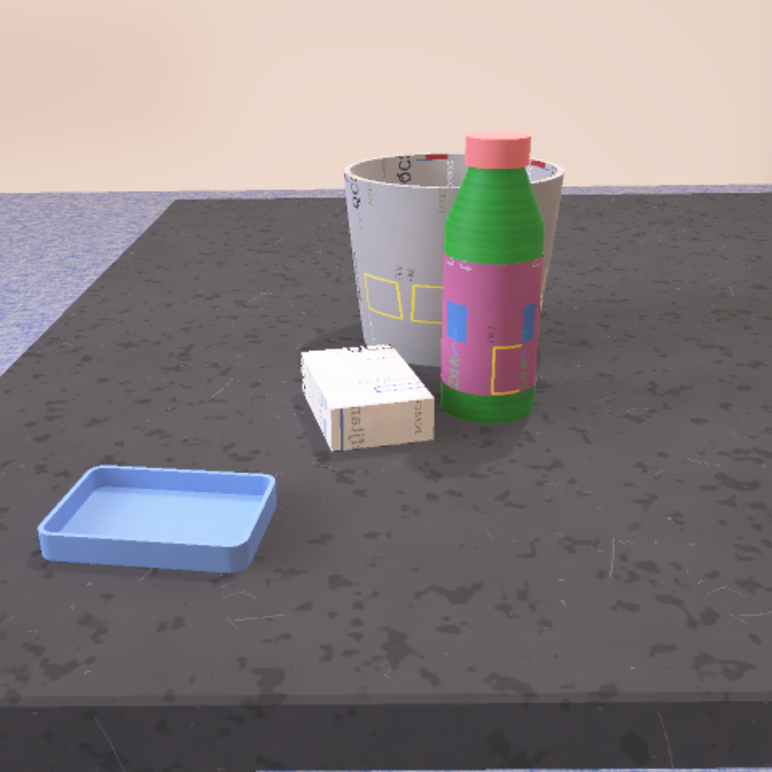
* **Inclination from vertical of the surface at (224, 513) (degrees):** 90°
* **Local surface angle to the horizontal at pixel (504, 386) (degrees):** 90°
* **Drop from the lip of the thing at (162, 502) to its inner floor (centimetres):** 1 centimeter
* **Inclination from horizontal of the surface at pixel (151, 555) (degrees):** 90°
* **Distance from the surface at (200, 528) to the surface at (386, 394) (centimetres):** 11 centimeters
